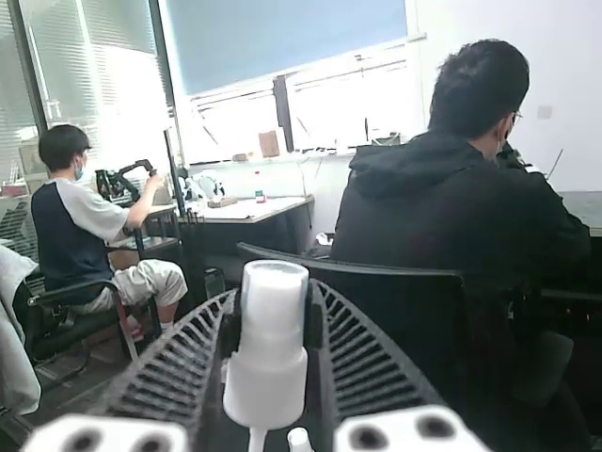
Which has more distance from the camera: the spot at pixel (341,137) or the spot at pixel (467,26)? the spot at pixel (341,137)
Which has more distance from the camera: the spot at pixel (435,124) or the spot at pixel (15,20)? the spot at pixel (15,20)
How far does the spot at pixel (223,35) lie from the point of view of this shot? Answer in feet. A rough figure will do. 8 ft
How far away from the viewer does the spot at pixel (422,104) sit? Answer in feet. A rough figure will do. 6 ft
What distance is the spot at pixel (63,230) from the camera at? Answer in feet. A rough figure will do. 5 ft
